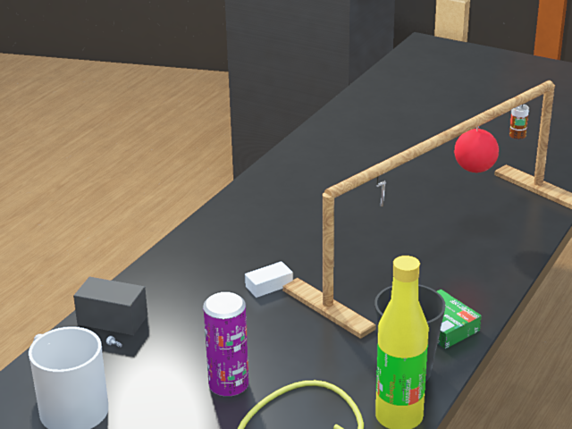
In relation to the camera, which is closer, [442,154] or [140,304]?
[140,304]

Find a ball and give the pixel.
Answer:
(476, 150)

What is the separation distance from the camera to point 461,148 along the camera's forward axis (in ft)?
5.584

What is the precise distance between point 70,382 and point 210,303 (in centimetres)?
19.6

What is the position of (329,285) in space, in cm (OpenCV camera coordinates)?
(6.1, 10.0, 158.5)

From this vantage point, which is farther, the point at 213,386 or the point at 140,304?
the point at 140,304

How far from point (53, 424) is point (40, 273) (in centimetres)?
152.9

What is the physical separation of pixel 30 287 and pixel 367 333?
1480 millimetres

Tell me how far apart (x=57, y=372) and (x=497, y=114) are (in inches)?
30.60

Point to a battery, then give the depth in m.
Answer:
(518, 121), 1.772 m

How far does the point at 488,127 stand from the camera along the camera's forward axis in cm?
210.1

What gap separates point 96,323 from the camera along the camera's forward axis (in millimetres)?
1583

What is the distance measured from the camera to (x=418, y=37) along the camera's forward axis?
247.3 centimetres

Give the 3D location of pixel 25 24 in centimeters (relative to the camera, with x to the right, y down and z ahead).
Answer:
(-93.5, -68.2, 403.1)

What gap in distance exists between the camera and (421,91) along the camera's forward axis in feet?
7.344

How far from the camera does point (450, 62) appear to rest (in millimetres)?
2359

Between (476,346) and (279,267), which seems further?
(279,267)

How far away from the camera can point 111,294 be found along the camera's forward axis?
5.150 ft

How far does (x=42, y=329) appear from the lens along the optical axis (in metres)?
2.684
